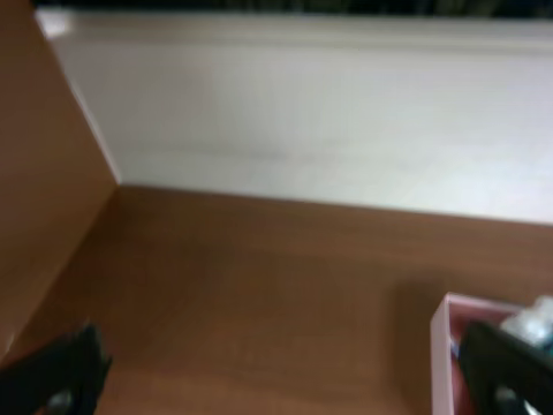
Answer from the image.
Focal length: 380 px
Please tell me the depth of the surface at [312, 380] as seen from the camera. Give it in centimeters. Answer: 59.4 cm
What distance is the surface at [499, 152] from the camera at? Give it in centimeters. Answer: 68.3 cm
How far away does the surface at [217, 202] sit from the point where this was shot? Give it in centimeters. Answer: 88.1 cm
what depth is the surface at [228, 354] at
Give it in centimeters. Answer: 63.2 cm
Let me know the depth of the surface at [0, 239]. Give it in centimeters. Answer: 63.1 cm
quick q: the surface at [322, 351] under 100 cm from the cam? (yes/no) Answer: Yes
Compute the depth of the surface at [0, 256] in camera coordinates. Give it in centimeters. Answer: 63.4 cm
